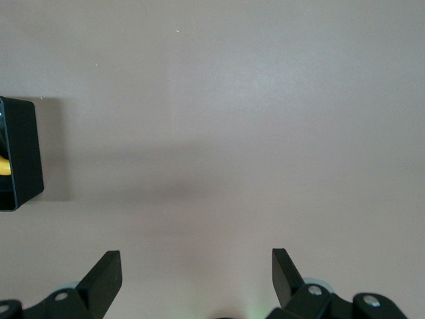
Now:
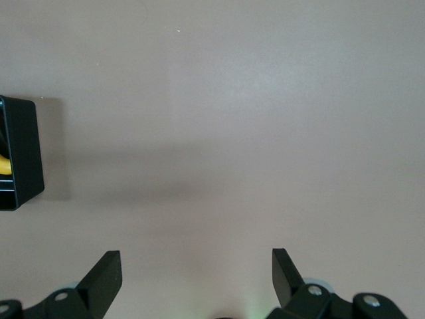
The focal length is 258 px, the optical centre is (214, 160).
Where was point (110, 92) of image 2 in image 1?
[109, 93]
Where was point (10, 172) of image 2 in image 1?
[9, 173]
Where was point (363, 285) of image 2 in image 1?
[363, 285]
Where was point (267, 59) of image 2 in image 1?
[266, 59]
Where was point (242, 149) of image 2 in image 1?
[242, 149]
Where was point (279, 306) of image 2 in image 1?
on the gripper
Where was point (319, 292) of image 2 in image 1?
on the gripper
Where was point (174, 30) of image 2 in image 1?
[173, 30]
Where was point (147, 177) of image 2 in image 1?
[147, 177]
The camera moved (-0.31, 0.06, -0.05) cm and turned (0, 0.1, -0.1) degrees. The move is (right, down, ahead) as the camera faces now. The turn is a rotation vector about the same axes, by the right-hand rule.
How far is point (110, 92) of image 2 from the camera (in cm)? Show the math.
Match in image 1: (109, 93)
Lens distortion: small
Corrected for the turn = (109, 93) rotated by (0, -0.1, 0.1) degrees = (109, 93)
Shift in x = 109 − 110 = -1 px, too small to triangulate
Depth by eye ≈ 59.5 cm
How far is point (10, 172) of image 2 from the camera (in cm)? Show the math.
Match in image 1: (9, 173)
Lens distortion: small
Corrected for the turn = (9, 173) rotated by (0, -0.1, 0.1) degrees = (8, 173)
Shift in x = 8 − 10 = -2 px, too small to triangulate
Depth by eye ≈ 57.8 cm
